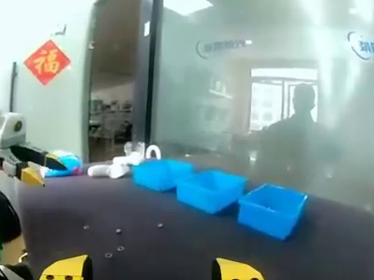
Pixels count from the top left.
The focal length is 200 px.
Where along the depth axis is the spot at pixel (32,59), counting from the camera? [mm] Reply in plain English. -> From the viewpoint of this photo, the spot at pixel (32,59) is 1259 mm away.
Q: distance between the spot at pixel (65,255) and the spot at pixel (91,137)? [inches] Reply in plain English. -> The spot at pixel (65,255) and the spot at pixel (91,137) are 68.2 in apart.
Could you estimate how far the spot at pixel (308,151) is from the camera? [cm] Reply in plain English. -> The spot at pixel (308,151) appears at a camera distance of 56.8 cm.
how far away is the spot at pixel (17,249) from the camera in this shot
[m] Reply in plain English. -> The spot at pixel (17,249) is at a depth of 0.879 m.
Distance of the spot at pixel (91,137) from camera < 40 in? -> no
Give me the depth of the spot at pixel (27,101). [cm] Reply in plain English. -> The spot at pixel (27,101) lies at roughly 129.2 cm from the camera.
